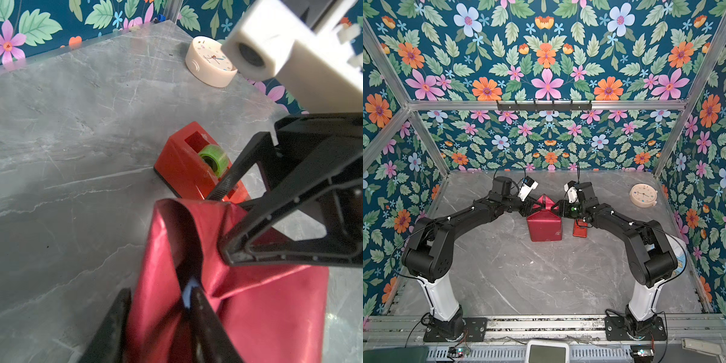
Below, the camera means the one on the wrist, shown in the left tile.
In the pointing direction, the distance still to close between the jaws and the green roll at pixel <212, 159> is seventeen centimetres.
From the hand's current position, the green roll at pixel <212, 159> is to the right.
